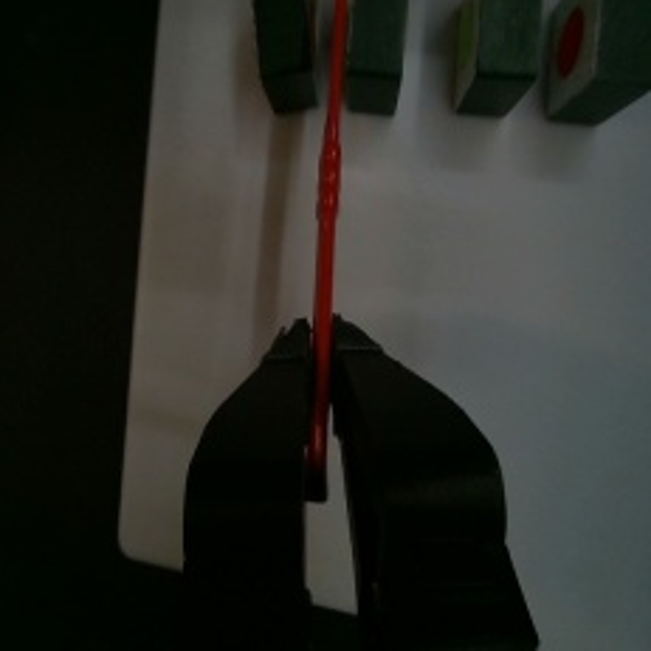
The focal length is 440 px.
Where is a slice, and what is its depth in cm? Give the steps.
Location: (291, 29)
Edge pixels: (258, 31), (308, 26)
Size in pixels = sqrt((308 - 258)^2 + (31 - 26)^2) = 50 px
Real size ≈ 2.1 cm
Depth = focal length * real size / size in pixels = 440 * 2.1 / 50 = 18.5 cm
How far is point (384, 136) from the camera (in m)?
0.210
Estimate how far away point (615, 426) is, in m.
0.193
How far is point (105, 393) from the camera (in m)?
0.230
